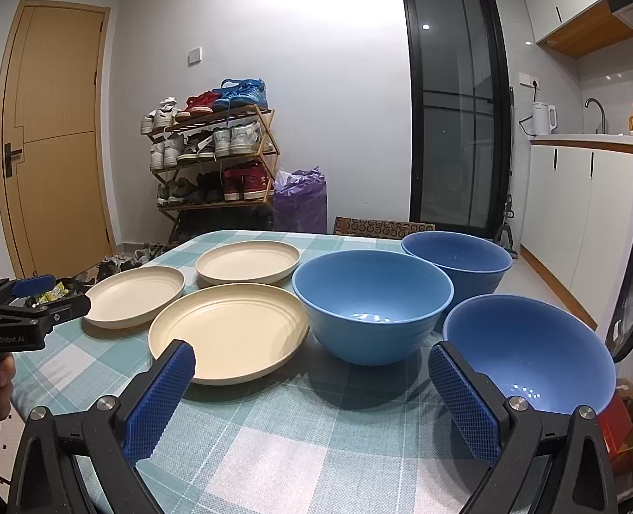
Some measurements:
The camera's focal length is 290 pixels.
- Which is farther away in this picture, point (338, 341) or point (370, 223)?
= point (370, 223)
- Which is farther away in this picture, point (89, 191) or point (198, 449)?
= point (89, 191)
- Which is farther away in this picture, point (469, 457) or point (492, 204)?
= point (492, 204)
